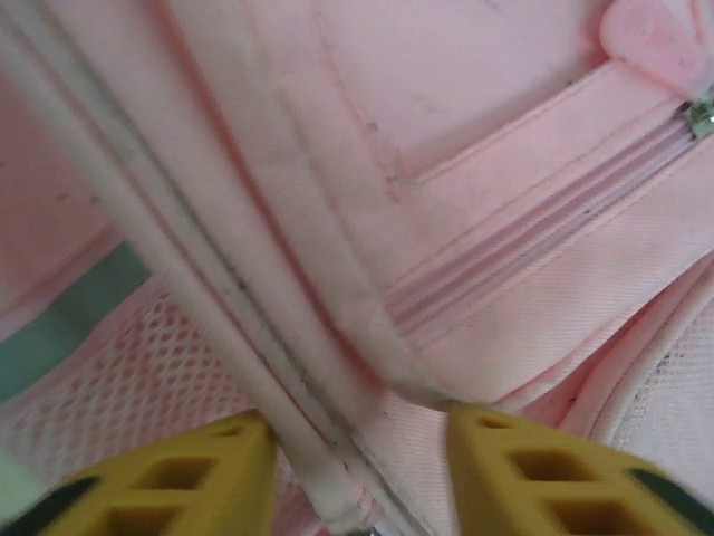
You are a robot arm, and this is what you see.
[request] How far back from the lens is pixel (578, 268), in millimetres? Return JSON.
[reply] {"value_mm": 108}
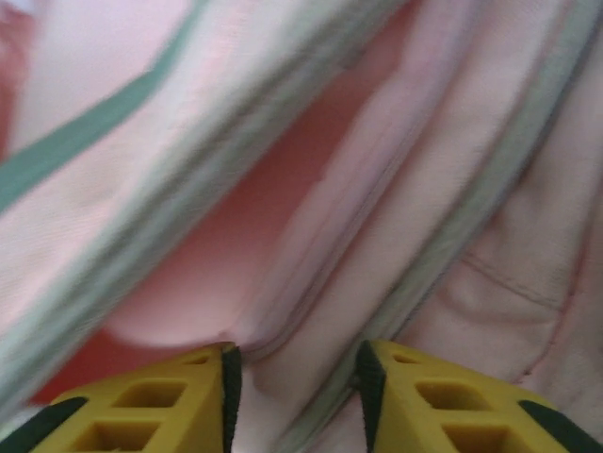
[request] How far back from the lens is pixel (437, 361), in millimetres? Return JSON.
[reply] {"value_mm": 77}
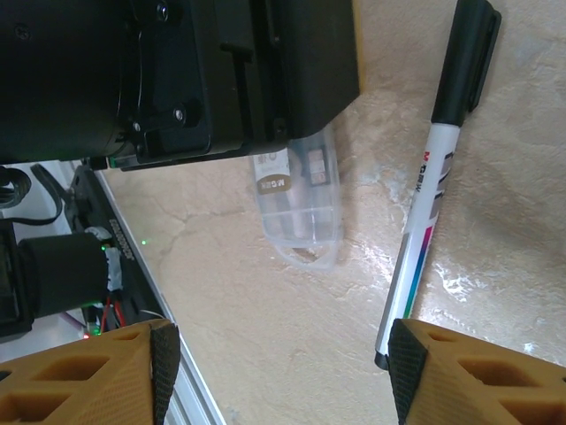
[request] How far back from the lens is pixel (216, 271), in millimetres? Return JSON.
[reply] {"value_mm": 225}
